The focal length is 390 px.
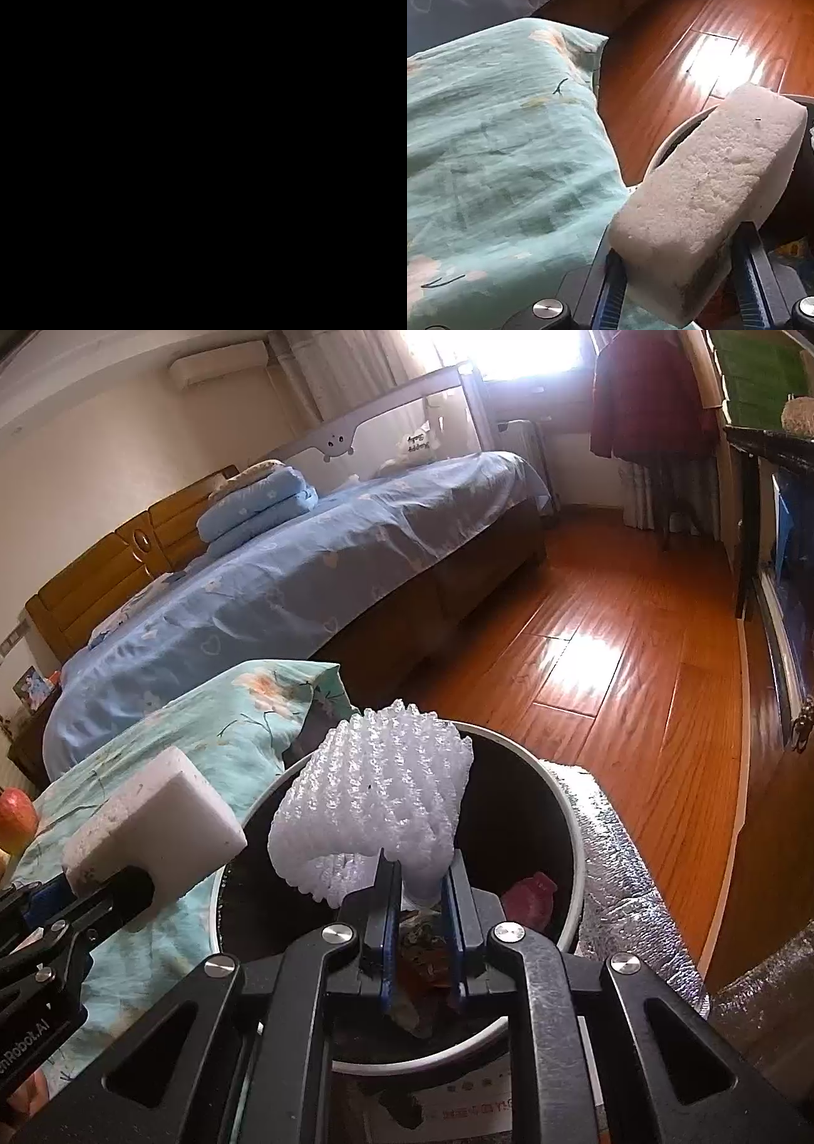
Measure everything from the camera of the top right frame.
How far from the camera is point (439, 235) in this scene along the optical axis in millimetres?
197

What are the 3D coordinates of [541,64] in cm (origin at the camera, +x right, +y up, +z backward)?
(-5.3, 7.4, -28.2)

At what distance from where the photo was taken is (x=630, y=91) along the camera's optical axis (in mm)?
996

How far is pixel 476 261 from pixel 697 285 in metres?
0.121

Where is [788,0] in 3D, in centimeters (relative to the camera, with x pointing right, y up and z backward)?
(65.8, 62.4, -126.9)

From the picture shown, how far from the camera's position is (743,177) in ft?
0.340

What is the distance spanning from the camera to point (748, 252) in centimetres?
9.5

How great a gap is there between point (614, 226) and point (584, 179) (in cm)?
10.5

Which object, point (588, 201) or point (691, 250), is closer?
point (691, 250)

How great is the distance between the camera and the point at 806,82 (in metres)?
0.952

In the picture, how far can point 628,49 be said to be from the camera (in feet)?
3.666

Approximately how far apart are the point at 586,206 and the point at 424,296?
9.4 centimetres

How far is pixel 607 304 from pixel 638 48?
43.40 inches

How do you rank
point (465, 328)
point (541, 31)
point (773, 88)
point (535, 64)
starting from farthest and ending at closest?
point (773, 88)
point (541, 31)
point (535, 64)
point (465, 328)

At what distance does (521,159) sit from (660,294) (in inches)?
5.41

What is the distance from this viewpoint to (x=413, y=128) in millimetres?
254

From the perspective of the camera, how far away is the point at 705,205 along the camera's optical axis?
9.9cm

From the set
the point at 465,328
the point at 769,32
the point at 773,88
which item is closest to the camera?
the point at 465,328

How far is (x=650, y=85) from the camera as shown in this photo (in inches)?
39.46

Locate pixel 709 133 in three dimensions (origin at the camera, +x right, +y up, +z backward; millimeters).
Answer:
(30, 10, -116)

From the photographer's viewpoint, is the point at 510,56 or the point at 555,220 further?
the point at 510,56

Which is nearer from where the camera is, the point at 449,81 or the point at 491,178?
the point at 491,178
